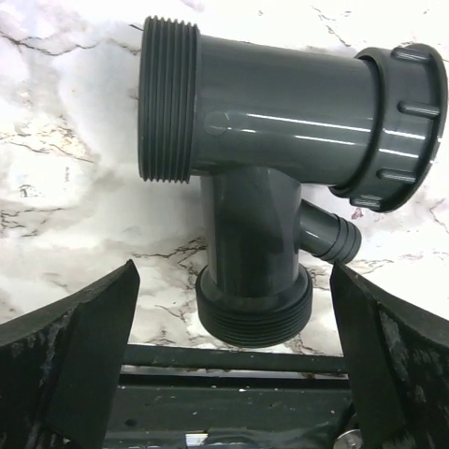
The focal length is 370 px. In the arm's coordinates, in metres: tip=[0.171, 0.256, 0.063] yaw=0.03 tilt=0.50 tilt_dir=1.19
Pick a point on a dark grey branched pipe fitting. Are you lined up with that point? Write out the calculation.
Dark grey branched pipe fitting: at (259, 121)
Where the gripper would land: (233, 274)
Gap right in the picture ≈ 0.009 m
Gap up in the picture ≈ 0.062 m
Picture right, in the arm's axes = (cos(yaw), sin(yaw)) = (cos(0.03), sin(0.03)) = (1.000, 0.030)
Picture up, in the arm's axes = (-sin(yaw), cos(yaw)) = (-0.030, 1.000)
Move = gap right × picture right + gap up × picture up = 0.009 × (1.000, 0.030) + 0.062 × (-0.030, 1.000) = (0.007, 0.062) m
Goal = tip + move = (0.171, 0.256) + (0.007, 0.062) = (0.178, 0.318) m
Distance to move = √(0.007² + 0.062²) = 0.062 m
Lined up (within 0.02 m)? 0.062 ≥ 0.02, so no
